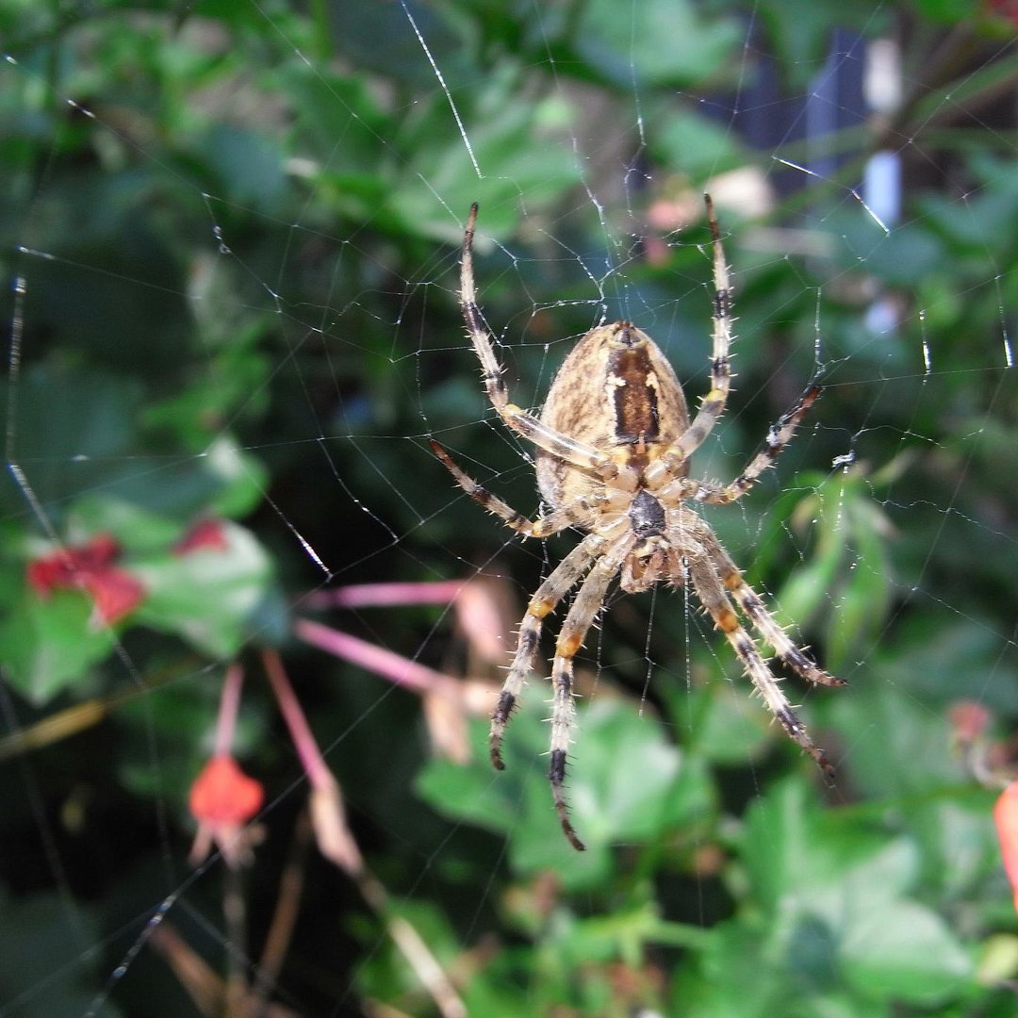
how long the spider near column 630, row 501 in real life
3.4cm.

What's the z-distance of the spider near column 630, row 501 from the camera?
7.8cm.

